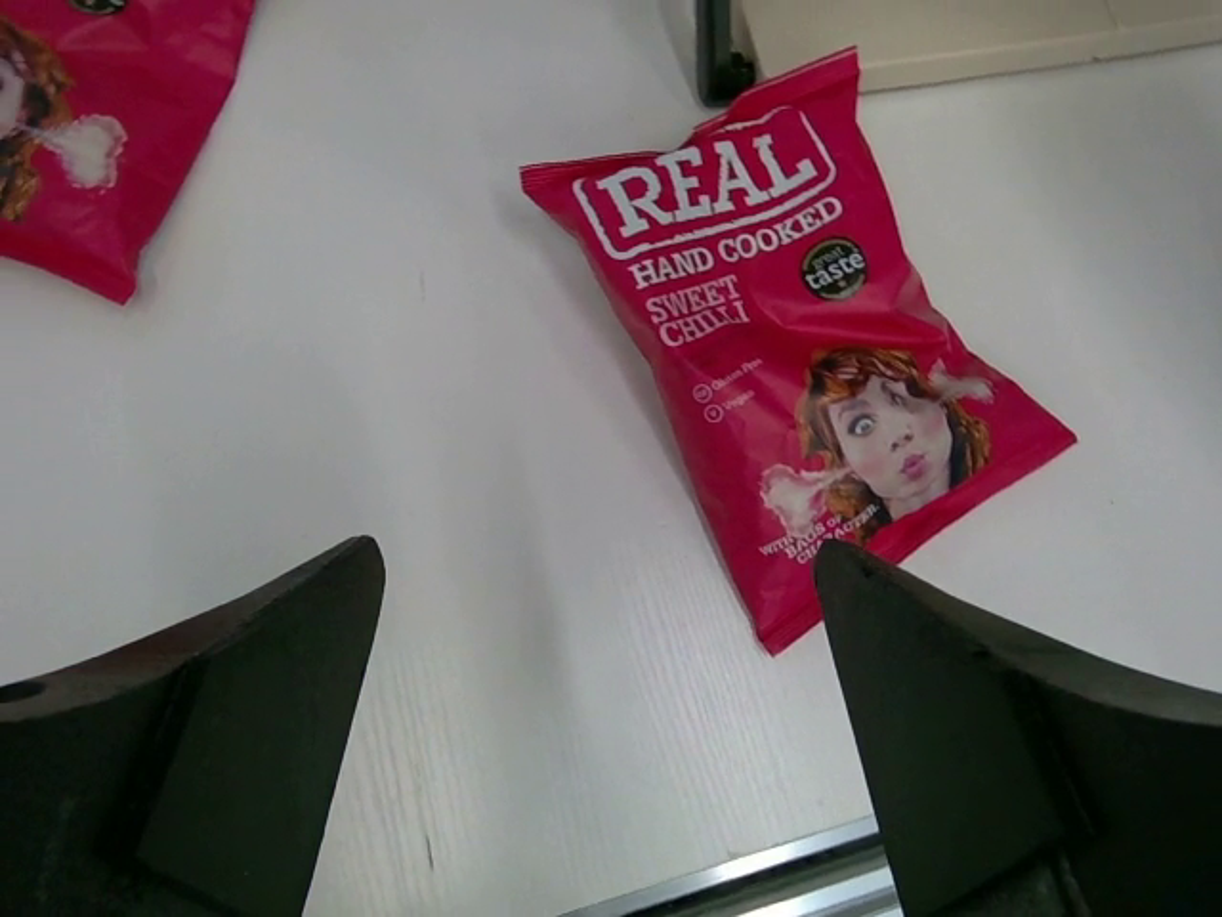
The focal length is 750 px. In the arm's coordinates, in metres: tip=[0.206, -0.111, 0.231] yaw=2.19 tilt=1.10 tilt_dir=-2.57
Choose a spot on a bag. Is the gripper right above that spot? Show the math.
Bag: pixel (833, 411)
Where the gripper would land: (561, 607)
Offset right in the picture ≈ 0.121 m
Offset up in the picture ≈ 0.088 m
Picture right, in the arm's axes = (cos(yaw), sin(yaw)) = (cos(2.19), sin(2.19)) = (-0.580, 0.814)
Picture up, in the arm's axes = (-sin(yaw), cos(yaw)) = (-0.814, -0.580)
Move = offset right × picture right + offset up × picture up = 0.121 × (-0.580, 0.814) + 0.088 × (-0.814, -0.580) = (-0.142, 0.047) m
Target = tip + move = (0.206, -0.111) + (-0.142, 0.047) = (0.064, -0.064) m
Distance to move = √((-0.142)² + 0.047²) = 0.150 m
Lined up (within 0.02 m)? 0.150 ≥ 0.02, so no
